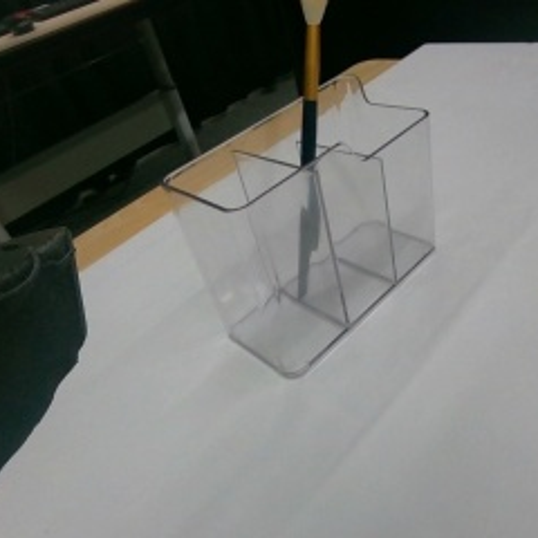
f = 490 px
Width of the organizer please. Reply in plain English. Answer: About 133 mm across.
